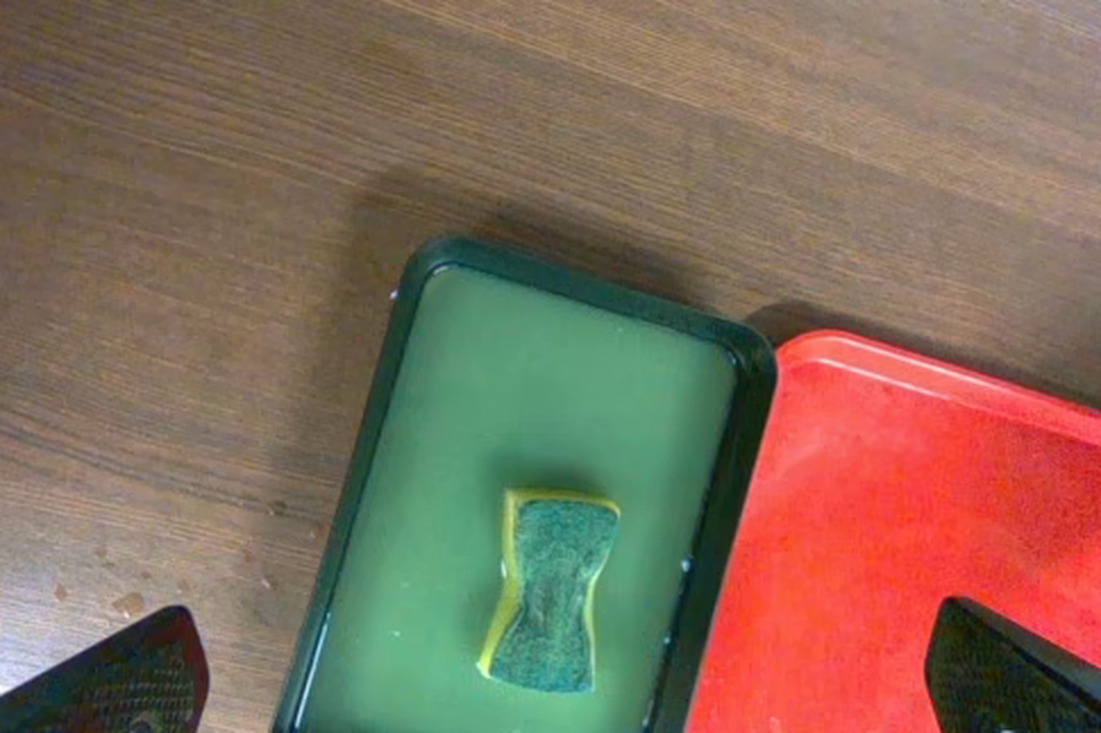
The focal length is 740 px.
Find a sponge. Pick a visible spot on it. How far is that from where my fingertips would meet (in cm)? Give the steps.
Where the fingertips would meet: pixel (564, 643), depth: about 9.5 cm
Sponge: pixel (561, 525), depth: about 35.7 cm
Forward = object depth - fingertip depth = 35.7 - 9.5 = 26.2 cm
Right of the fingertips: about -0.4 cm
Down from the fingertips: about 3.5 cm
Total distance = sqrt(forward^2 + right^2 + down^2) = sqrt(26.2^2 + (-0.4)^2 + 3.5^2) = 26.4 cm
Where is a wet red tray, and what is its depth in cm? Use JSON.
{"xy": [950, 484], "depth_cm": 42.2}
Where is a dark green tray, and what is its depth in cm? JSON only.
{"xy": [754, 400], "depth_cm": 37.7}
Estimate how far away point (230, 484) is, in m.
0.362
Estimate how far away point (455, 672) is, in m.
0.369
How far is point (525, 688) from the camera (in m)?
0.351
